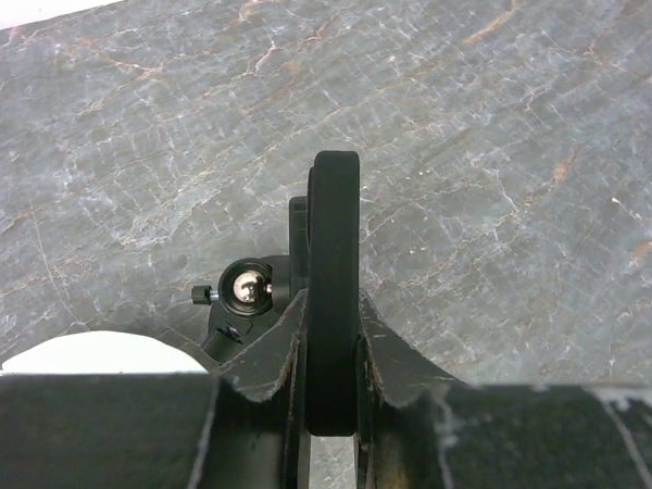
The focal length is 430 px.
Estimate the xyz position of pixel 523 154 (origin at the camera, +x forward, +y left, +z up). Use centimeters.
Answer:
(40.3, -19.0, 8.6)

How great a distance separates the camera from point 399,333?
353 mm

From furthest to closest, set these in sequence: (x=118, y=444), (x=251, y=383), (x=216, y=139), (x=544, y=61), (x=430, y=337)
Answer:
(x=544, y=61) → (x=216, y=139) → (x=430, y=337) → (x=251, y=383) → (x=118, y=444)

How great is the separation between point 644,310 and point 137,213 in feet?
1.492

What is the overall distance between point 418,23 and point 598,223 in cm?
27.3

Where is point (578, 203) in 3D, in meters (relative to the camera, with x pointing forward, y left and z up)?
(0.388, -0.236, 0.038)

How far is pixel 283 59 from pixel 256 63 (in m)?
0.027

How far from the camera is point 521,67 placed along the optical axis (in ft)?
1.423

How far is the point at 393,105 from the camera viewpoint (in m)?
0.419

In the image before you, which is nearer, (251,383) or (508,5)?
(251,383)

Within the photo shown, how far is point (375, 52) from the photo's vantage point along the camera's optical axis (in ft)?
1.435

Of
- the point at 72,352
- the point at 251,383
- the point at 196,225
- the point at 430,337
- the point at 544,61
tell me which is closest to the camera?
the point at 251,383

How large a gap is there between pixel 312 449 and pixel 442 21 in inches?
17.24

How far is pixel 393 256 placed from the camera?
37.3cm

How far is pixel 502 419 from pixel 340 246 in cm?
7.5

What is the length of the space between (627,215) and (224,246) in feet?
1.217

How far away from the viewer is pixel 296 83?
0.426 m

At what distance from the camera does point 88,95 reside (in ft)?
1.379

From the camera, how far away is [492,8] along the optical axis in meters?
0.457

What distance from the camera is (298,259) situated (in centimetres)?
16.6

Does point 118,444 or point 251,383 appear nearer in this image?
point 118,444

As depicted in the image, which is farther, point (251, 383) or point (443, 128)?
point (443, 128)

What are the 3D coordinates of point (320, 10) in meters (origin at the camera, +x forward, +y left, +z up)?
(0.453, 0.006, 0.250)
